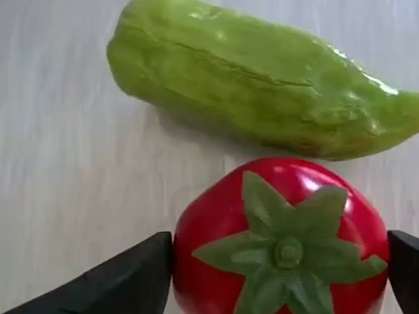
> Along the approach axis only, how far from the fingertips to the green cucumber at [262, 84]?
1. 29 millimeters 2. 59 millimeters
1.
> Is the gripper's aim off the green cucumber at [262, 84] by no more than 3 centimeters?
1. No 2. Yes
1.
